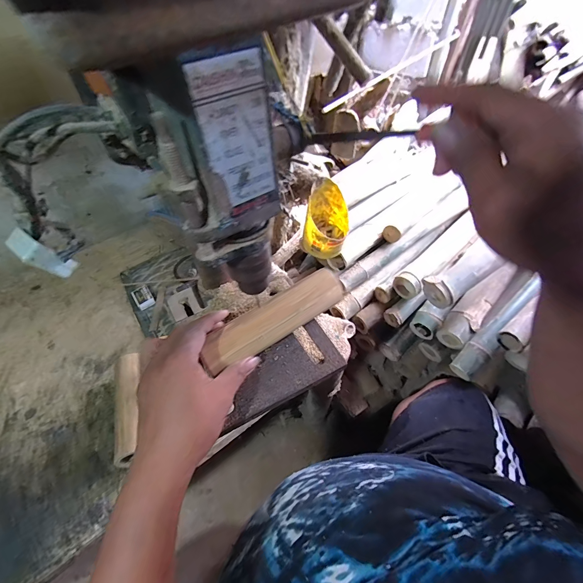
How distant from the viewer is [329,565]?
27.3cm

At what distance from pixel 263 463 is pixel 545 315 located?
94.5 cm

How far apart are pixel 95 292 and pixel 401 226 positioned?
77.0cm

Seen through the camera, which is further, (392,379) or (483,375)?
(392,379)

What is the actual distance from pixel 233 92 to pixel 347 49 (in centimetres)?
49.3

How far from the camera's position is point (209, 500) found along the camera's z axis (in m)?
0.889

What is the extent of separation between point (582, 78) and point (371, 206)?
144.5 centimetres

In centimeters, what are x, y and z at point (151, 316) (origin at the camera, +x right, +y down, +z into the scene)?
(-31.7, 5.6, 69.7)

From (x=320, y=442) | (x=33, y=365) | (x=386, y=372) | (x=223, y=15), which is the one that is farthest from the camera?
(x=320, y=442)

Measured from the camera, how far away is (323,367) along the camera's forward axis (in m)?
0.342

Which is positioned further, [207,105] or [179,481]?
[179,481]

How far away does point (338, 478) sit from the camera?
366 mm

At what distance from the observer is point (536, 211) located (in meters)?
0.154

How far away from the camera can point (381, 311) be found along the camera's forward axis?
0.795m

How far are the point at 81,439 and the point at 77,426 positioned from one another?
28 mm

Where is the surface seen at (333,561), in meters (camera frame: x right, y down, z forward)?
(0.037, 0.241, 0.275)

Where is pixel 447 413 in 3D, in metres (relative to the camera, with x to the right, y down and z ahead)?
(0.284, 0.222, 0.561)

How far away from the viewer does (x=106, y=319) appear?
2.286ft

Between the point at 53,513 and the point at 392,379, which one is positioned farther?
the point at 392,379

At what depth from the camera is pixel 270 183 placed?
0.211 meters

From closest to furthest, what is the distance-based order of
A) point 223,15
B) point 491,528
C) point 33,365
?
point 223,15, point 491,528, point 33,365

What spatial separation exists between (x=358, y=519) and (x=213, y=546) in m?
0.761

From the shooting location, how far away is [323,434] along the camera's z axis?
1009 mm
